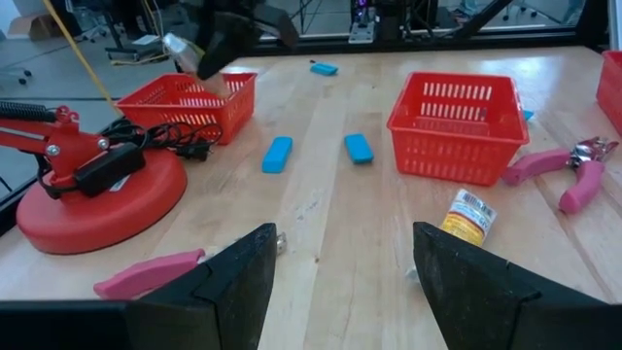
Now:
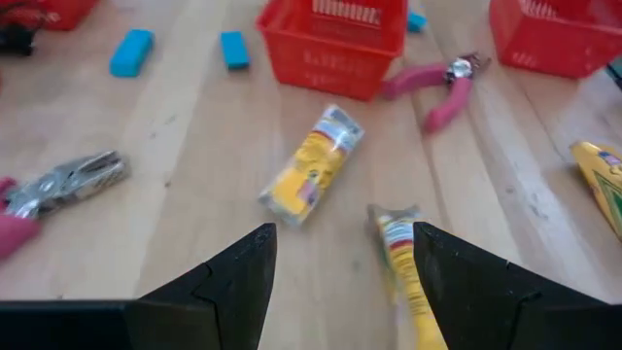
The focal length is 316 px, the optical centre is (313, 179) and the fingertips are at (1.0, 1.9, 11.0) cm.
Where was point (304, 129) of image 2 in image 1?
[432, 213]
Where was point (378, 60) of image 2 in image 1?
[502, 148]
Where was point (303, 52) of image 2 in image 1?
[426, 145]
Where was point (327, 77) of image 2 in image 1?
[449, 166]
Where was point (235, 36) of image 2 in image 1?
[358, 137]
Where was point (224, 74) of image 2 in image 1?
[352, 168]
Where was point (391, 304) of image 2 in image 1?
out of view
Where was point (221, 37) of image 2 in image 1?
[345, 139]
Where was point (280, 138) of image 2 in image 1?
[412, 221]
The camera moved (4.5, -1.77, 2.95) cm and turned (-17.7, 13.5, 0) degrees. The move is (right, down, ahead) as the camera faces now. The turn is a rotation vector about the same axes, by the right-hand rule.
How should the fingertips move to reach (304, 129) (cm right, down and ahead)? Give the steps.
Match in image 1: (432, 213)
Lens distortion: small
With the camera's turn undone = (432, 213) rotated by (17.7, -13.5, 0) degrees = (353, 115)
Parallax in x = 353 − 304 = 49 px
Pixels from centre = 353 − 313 = 40 px
Depth = (focal length × move right − pixels from centre × move ahead) / parallax = (316 × 4.5 − 40 × 2.95) / 49 = (1422 − 118) / 49 = 1304 / 49 = 26.6 cm
Right of the camera = (x − centre x) × depth / focal length = (304 − 313) × 26.6 / 316 = -0.8 cm
Down from the camera = (y − centre y) × depth / focal length = (129 − 179) × 26.6 / 316 = -4.2 cm
Offset = (right, down, depth) − fingertips = (-0.8, -4.2, 26.6) − (1.0, 1.9, 11.0) = (-1.8, -6.1, 15.6) cm
Is that point where the fingertips would close? no
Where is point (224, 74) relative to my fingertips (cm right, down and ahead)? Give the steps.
Match in image 1: (352, 168)
Lens distortion: small
With the camera's turn undone = (352, 168) rotated by (17.7, -13.5, 0) degrees = (277, 66)
Parallax in x = 277 − 224 = 53 px
Pixels from centre = 277 − 313 = -36 px
Depth = (focal length × move right − pixels from centre × move ahead) / parallax = (316 × 4.5 − (-36) × 2.95) / 53 = (1422 − (-106.2)) / 53 = 1528.2 / 53 = 28.8 cm
Right of the camera = (x − centre x) × depth / focal length = (224 − 313) × 28.8 / 316 = -8.1 cm
Down from the camera = (y − centre y) × depth / focal length = (74 − 179) × 28.8 / 316 = -9.6 cm
Offset = (right, down, depth) − fingertips = (-8.1, -9.6, 28.8) − (1.0, 1.9, 11.0) = (-9.1, -11.5, 17.8) cm
Is that point where the fingertips would close? no
